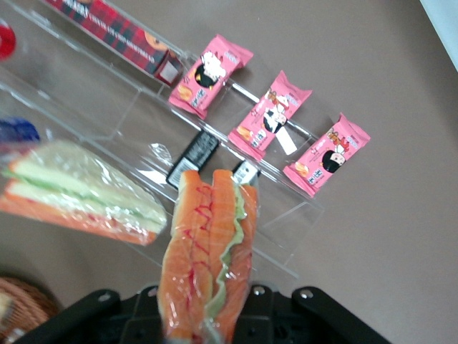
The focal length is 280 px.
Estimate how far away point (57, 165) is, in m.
0.22
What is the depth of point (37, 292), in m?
0.46
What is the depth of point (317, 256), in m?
0.46
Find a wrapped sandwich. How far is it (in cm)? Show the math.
Position in the image: (209, 251)
Endpoints: (166, 250), (251, 265)
Span in the image = sqrt((251 - 166)^2 + (265 - 250)^2) = 86 px
True span ≈ 3.9 cm
Depth = focal length * true span / span in the image = 280 * 3.9 / 86 = 12.7 cm
